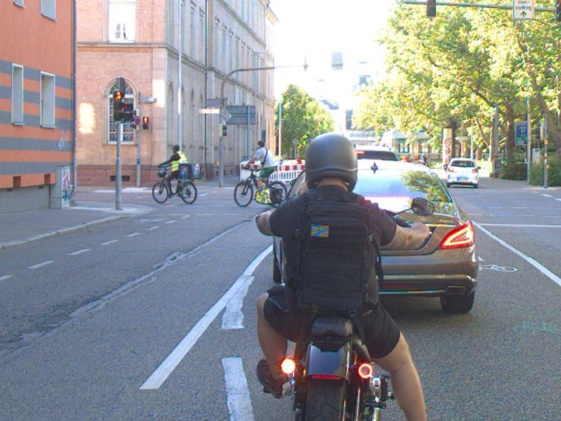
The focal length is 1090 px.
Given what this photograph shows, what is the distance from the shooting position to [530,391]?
7110 mm

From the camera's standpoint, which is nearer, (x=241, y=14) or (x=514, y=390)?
(x=514, y=390)

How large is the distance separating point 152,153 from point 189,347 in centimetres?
4030

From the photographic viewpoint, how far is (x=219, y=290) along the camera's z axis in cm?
1277

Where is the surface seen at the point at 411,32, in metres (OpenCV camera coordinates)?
(9.03, -11.74, 74.49)

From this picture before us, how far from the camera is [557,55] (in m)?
53.0

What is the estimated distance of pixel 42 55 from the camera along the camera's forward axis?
28829 mm

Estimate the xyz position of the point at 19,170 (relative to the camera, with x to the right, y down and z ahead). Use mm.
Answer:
(-6247, -926, 27049)

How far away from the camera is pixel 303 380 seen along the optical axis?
15.5 feet

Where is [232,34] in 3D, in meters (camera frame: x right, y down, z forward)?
(-3.04, -10.63, 69.26)

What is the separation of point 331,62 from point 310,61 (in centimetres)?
113

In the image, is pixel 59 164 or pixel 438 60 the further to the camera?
pixel 438 60

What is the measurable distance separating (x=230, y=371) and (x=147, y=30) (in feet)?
138

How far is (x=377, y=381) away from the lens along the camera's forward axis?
4.62 m

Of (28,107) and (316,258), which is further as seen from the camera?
(28,107)

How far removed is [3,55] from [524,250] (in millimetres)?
13900

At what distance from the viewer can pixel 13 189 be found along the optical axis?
2737cm

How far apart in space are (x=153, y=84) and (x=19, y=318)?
38264 millimetres

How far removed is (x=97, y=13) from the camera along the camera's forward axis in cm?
4876

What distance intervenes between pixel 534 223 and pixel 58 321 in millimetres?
15851

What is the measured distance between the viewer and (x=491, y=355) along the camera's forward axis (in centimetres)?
842

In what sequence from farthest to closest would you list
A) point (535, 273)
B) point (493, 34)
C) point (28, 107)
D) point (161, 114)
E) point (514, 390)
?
point (493, 34), point (161, 114), point (28, 107), point (535, 273), point (514, 390)

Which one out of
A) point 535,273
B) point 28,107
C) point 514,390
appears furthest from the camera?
point 28,107
